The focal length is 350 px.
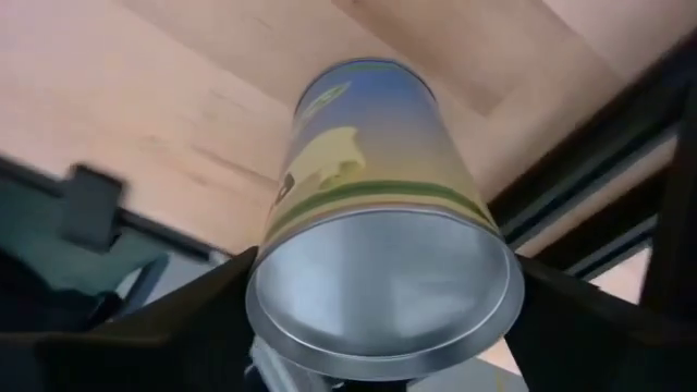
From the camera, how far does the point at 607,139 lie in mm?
146

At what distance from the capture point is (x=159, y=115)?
0.157m

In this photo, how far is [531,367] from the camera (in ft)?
0.272

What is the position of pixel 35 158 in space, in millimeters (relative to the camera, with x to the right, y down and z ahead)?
(-153, -20, 171)

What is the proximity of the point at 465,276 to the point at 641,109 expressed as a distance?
123mm

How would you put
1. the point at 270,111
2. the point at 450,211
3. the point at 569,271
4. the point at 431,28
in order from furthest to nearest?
1. the point at 569,271
2. the point at 270,111
3. the point at 431,28
4. the point at 450,211

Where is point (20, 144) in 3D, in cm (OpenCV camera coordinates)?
(-15.6, -2.6, 16.7)

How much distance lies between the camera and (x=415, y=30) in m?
0.135

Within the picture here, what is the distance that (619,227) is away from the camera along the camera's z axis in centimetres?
16.9

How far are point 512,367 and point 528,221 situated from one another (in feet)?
0.552

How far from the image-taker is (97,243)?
0.192 meters

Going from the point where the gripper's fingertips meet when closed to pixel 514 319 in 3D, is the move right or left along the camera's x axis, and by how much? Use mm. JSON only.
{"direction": "right", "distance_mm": 31}

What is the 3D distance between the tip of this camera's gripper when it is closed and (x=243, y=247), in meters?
0.123

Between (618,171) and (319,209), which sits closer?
(319,209)

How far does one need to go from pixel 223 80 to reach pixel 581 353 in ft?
0.489

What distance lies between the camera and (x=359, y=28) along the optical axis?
0.135m

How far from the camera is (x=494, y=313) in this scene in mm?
85

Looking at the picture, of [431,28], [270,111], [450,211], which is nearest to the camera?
[450,211]

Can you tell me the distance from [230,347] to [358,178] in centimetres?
4.8

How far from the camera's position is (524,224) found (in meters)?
0.171

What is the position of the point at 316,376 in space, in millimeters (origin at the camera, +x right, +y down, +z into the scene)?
(-18, 103, 204)

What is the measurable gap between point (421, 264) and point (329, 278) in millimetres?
21

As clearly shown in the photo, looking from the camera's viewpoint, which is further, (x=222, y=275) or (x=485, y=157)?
(x=485, y=157)

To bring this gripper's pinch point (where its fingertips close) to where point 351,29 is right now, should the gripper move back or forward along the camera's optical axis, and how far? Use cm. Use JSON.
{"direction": "forward", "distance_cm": 2.6}

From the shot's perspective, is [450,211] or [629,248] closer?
[450,211]

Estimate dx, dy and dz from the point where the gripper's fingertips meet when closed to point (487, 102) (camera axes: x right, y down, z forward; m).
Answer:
(0.050, -0.060, 0.043)

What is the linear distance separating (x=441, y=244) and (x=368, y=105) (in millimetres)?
49
